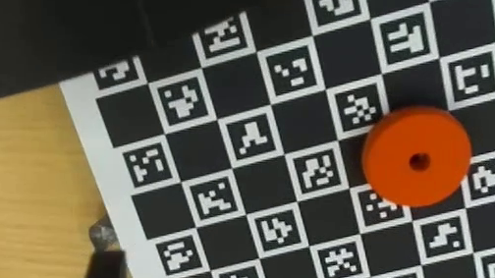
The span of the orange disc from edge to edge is 37mm.
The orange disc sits 264mm from the camera.
